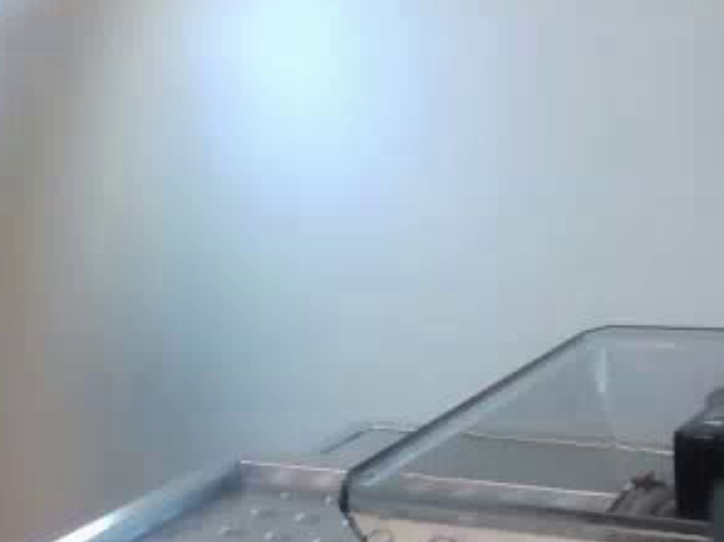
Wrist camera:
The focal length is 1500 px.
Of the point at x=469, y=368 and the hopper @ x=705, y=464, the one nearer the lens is the hopper @ x=705, y=464.
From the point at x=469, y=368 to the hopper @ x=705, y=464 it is 0.95 meters.
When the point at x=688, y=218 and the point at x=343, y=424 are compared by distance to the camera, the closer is the point at x=688, y=218.
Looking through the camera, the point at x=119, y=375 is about 1.49 meters away.
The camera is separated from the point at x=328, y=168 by 1.32 meters.
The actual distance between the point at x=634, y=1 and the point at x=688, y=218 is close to 0.17 meters.
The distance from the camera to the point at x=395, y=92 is 1.28 meters.
